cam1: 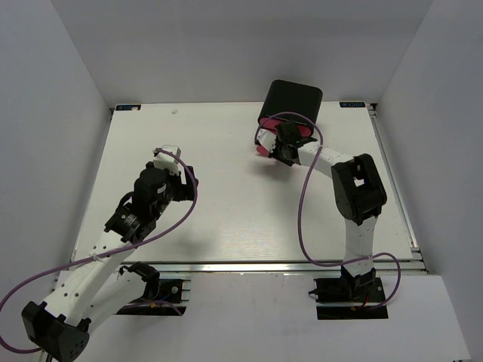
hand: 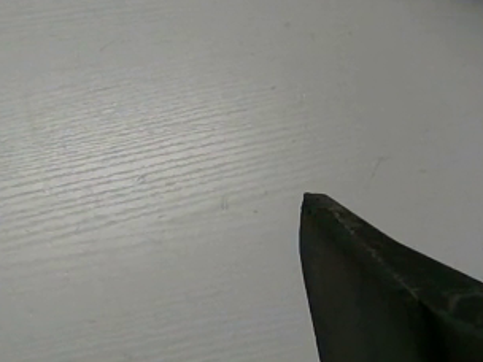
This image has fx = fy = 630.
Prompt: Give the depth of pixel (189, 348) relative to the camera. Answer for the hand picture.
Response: 342 mm.

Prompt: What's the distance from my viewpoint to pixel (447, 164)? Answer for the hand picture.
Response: 398 mm.

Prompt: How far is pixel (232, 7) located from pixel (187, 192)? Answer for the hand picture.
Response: 122 mm.

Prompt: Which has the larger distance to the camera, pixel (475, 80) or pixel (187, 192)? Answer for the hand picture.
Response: Pixel (475, 80).

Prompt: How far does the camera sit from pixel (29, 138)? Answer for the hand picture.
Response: 343 mm.

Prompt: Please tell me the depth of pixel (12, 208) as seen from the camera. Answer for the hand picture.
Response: 334 mm.

